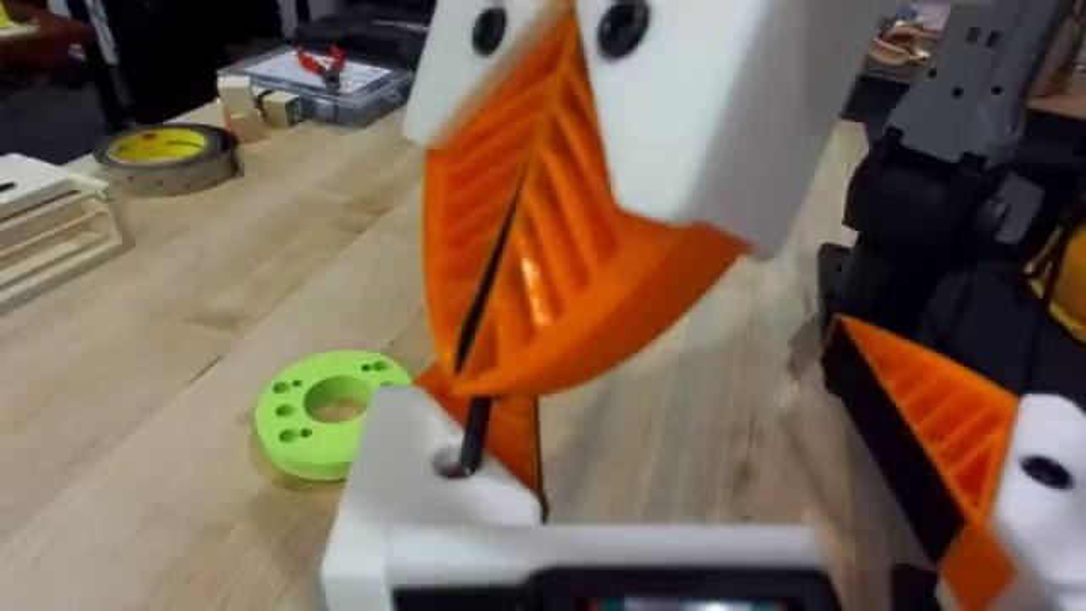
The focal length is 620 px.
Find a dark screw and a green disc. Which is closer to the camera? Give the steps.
Dark screw: at (623, 24), depth: about 11.2 cm
Green disc: at (318, 392), depth: about 36.4 cm
Compare the depths: 11.2 < 36.4
Closer to the camera: dark screw
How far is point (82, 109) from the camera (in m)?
2.696
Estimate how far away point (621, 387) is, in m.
0.406
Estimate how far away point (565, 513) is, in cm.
32.7
